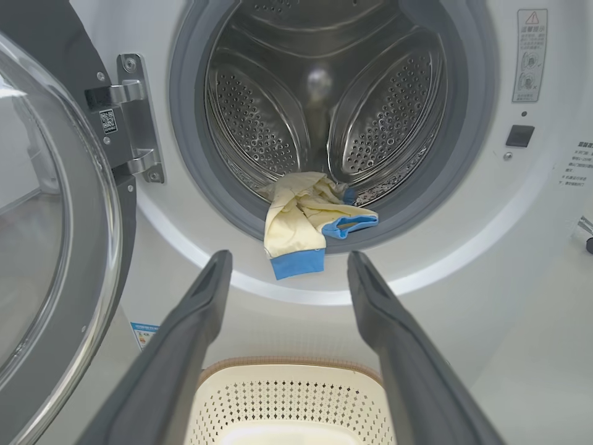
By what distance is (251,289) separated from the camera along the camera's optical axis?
0.417m

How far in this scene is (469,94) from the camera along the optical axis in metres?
0.281

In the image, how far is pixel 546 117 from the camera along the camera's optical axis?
0.946 feet

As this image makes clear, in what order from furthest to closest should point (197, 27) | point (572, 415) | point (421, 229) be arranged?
point (572, 415), point (421, 229), point (197, 27)

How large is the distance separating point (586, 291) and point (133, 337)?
41.51 inches

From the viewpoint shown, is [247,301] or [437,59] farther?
[247,301]

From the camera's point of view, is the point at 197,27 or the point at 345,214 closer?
the point at 197,27

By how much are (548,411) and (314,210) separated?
0.556 meters

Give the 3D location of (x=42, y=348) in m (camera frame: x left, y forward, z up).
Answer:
(0.198, 0.227, -0.099)

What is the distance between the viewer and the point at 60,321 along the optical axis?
242 mm

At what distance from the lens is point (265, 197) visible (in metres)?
0.400

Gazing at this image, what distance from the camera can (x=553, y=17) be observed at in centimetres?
24.4

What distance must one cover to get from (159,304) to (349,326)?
28.1 centimetres

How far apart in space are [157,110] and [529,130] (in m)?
0.375

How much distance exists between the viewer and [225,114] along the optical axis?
1.190 ft

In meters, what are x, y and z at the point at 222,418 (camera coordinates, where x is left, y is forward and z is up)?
(0.113, 0.461, -0.299)

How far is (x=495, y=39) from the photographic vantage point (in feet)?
0.849

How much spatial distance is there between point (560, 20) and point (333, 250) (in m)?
0.311

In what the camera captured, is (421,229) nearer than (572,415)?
Yes

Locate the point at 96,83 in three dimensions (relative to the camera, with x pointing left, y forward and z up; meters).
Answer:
(0.171, 0.246, 0.119)

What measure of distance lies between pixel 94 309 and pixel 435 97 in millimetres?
372

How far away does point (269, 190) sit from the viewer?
1.332 ft

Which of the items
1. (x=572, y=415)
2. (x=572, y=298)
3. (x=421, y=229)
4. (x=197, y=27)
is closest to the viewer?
(x=197, y=27)
